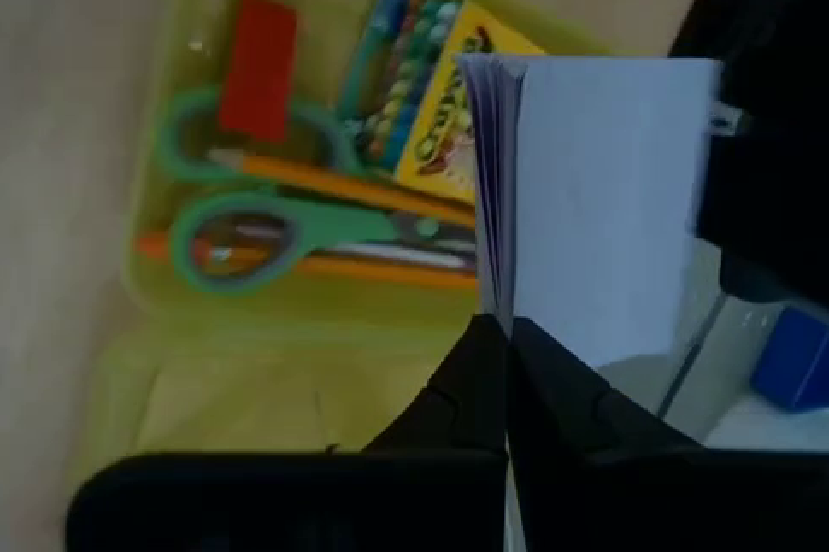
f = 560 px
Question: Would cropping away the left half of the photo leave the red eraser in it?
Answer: no

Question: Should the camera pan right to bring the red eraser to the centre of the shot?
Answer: no

